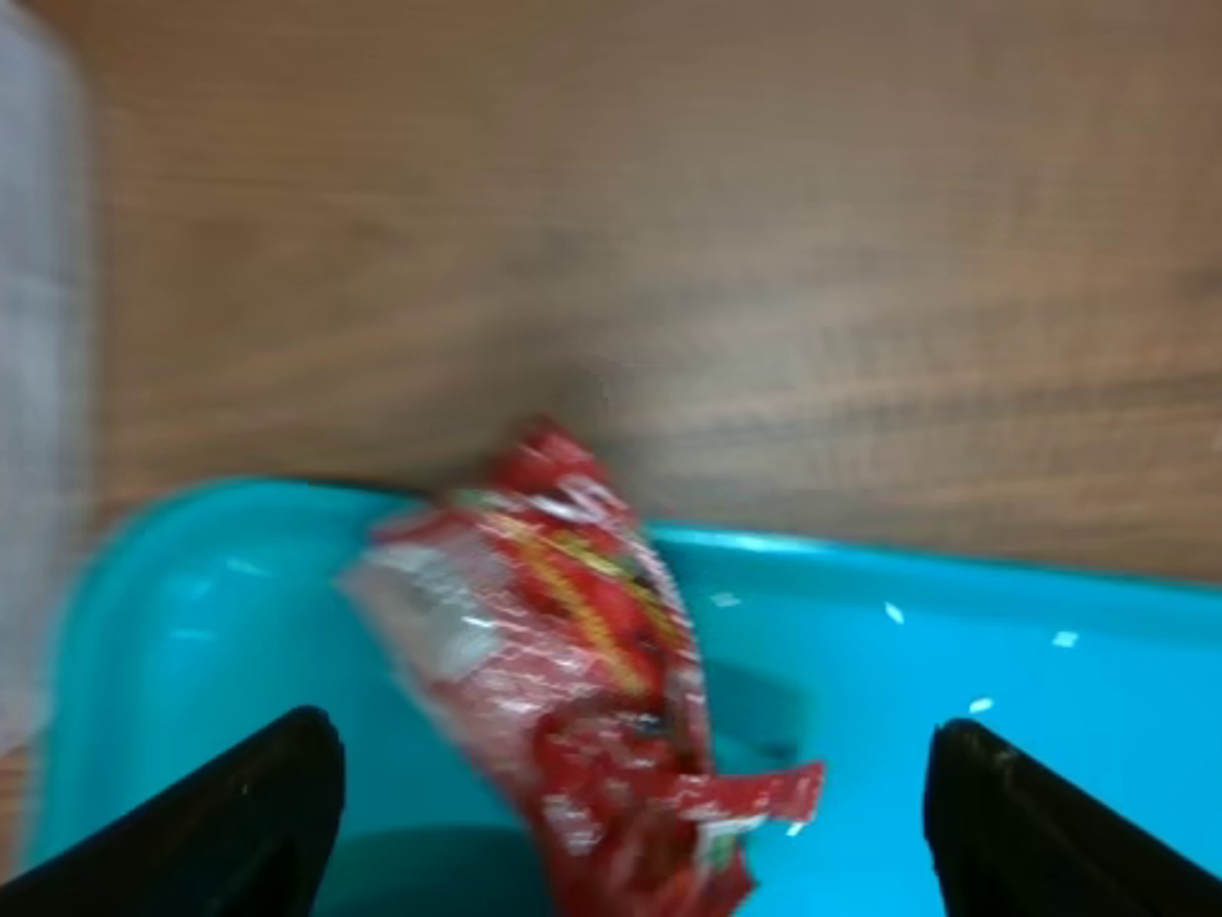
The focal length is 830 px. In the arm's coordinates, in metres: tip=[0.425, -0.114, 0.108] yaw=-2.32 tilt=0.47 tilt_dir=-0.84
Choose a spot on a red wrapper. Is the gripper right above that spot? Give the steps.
Red wrapper: at (523, 610)
Where the gripper would land: (613, 617)
Gap right in the image ≈ -0.020 m
Gap up in the image ≈ 0.001 m
Image right, in the arm's axes = (cos(yaw), sin(yaw)) = (cos(-2.32), sin(-2.32)) = (-0.681, -0.732)
Image up, in the arm's axes = (-sin(yaw), cos(yaw)) = (0.732, -0.681)
Move = gap right × image right + gap up × image up = -0.020 × (-0.681, -0.732) + 0.001 × (0.732, -0.681) = (0.014, 0.014) m
New position = tip + move = (0.425, -0.114) + (0.014, 0.014) = (0.439, -0.100) m
Distance to move = √(0.014² + 0.014²) = 0.01980 m
Lined up (within 0.02 m)? 0.01980 < 0.02, so yes
